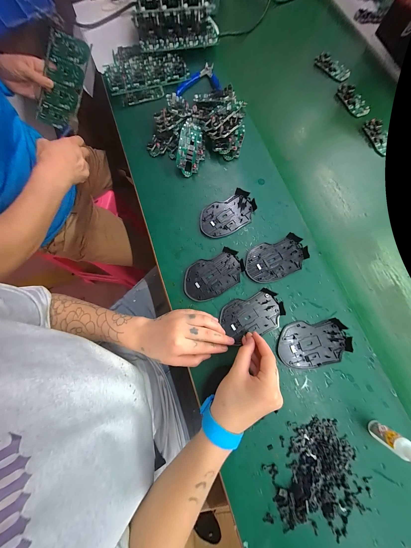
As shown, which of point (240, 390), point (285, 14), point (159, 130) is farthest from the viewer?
point (285, 14)

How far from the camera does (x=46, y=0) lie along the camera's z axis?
51.1cm

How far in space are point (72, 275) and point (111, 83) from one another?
3.159 feet

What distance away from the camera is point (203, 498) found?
0.728 feet

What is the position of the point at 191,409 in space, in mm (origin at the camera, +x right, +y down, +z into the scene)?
(-32, 309, 412)

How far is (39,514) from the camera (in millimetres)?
136

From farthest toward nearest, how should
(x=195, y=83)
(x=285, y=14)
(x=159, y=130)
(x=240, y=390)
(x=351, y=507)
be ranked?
(x=285, y=14)
(x=195, y=83)
(x=159, y=130)
(x=351, y=507)
(x=240, y=390)

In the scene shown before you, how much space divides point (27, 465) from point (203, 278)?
0.900 feet

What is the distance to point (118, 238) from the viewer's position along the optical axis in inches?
23.15

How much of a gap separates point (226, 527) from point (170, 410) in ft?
1.567

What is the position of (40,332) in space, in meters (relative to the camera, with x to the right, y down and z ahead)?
(-0.207, 0.074, 0.226)

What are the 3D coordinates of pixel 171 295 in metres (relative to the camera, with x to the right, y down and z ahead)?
(-0.063, 0.040, 0.332)

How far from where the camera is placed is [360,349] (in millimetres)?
300

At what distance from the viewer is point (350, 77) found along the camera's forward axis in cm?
45.7

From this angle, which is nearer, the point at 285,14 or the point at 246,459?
the point at 246,459

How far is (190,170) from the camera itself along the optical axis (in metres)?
0.382

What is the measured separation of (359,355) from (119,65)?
819 millimetres

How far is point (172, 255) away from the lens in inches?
13.79

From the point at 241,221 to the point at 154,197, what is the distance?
0.199 m

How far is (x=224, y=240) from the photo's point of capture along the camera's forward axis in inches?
13.89

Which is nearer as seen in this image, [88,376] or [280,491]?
[88,376]

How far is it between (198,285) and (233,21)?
85.1 centimetres
